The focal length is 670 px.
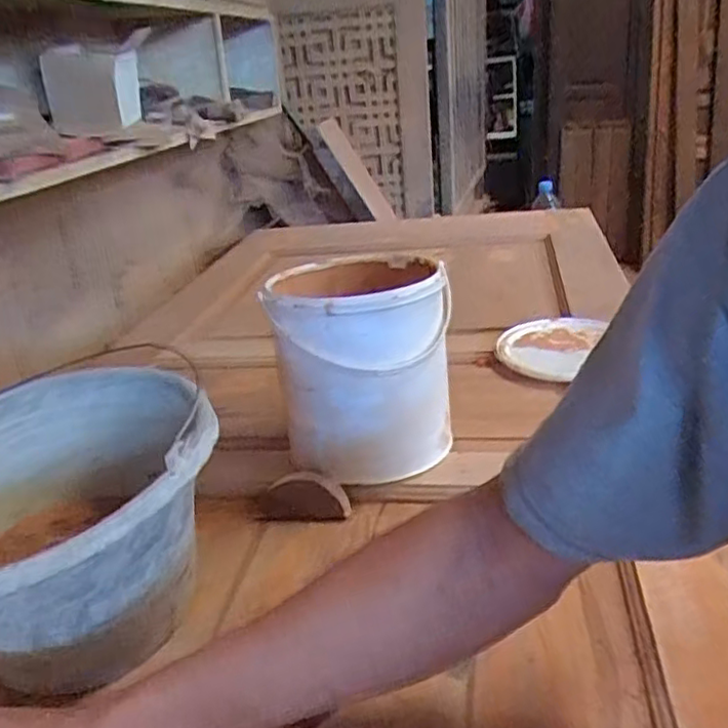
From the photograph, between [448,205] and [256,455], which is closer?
[256,455]

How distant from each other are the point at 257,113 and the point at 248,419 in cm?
109.0

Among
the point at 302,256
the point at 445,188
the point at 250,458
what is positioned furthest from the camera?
the point at 445,188

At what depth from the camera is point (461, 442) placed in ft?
2.375

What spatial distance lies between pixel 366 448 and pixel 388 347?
10.4cm

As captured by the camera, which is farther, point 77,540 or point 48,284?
point 48,284

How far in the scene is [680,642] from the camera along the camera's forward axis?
0.451m

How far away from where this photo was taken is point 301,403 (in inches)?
25.64

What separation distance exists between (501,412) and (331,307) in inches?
11.43

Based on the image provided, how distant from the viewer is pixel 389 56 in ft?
6.790

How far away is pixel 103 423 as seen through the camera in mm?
594

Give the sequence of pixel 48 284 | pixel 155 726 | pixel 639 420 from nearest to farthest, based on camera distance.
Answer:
pixel 639 420
pixel 155 726
pixel 48 284

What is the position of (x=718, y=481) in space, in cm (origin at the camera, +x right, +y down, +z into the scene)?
(15.6, 5.2, 29.3)

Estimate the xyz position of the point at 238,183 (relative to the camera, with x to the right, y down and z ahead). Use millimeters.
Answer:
(-369, -531, 1959)

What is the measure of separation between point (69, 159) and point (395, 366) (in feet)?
1.961

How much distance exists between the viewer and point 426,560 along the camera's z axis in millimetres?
380

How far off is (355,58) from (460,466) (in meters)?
1.770

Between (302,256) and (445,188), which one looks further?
(445,188)

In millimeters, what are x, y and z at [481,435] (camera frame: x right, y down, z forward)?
(130, 79, 741)

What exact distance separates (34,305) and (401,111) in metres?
1.393

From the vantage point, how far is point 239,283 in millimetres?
1269

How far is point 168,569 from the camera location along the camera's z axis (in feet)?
1.578

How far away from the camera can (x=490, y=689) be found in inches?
17.10
